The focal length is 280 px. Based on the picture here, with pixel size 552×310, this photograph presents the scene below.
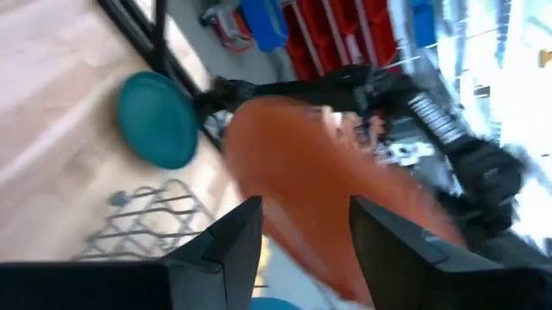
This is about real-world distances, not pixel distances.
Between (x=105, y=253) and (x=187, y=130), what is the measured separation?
0.29 metres

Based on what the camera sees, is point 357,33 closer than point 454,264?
No

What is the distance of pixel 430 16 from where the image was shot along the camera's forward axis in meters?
3.13

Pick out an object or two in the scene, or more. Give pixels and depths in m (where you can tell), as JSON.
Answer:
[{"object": "orange plate", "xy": [319, 207]}, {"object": "teal plate", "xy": [159, 119], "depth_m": 0.554}]

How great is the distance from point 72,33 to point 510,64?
4439mm

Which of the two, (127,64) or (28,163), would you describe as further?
(127,64)

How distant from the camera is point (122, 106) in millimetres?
477

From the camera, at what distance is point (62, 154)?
38.3cm

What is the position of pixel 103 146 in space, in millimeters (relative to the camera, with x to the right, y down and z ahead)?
(-276, -16, 440)

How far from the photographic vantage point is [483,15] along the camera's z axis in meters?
3.29

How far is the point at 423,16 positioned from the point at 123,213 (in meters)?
3.71

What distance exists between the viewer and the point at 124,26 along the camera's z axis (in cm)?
52.6

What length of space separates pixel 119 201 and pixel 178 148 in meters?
0.17

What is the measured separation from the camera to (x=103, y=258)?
39.8cm

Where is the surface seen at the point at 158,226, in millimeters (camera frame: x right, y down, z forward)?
(-215, 126, 500)

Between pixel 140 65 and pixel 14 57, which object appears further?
pixel 140 65

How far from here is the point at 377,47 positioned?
11.178ft

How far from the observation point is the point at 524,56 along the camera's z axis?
329.1cm
